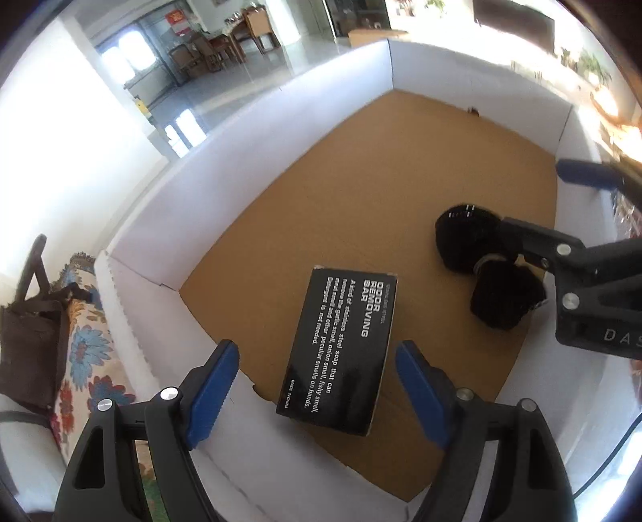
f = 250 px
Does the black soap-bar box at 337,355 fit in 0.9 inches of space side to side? No
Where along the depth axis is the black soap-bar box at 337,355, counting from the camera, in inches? Roughly 5.4 inches.
